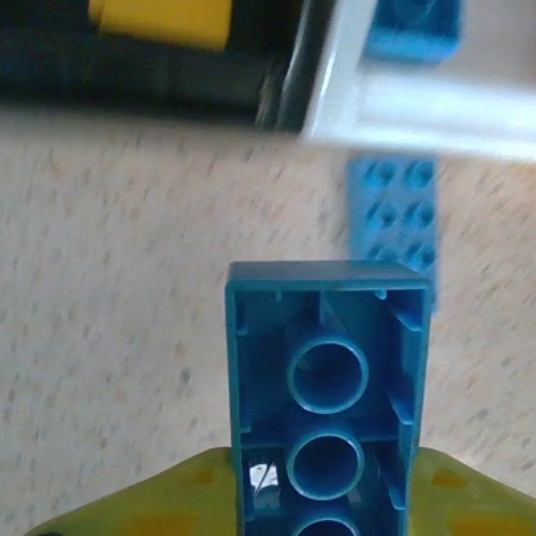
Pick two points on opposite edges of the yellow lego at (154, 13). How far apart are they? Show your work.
True size ~ 4.4 cm
Edge pixels: (90, 13), (231, 13)
Size in the image = 231 - 90 = 141 px
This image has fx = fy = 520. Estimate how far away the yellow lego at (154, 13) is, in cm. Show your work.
Depth = focal length * true size / size in the image = 520 * 4.4 / 141 = 16.2 cm
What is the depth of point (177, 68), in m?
0.155
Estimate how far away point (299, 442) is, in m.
0.083
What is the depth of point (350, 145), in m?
0.213
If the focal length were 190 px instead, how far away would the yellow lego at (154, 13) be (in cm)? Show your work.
Depth = focal length * true size / size in the image = 190 * 4.4 / 141 = 5.9 cm
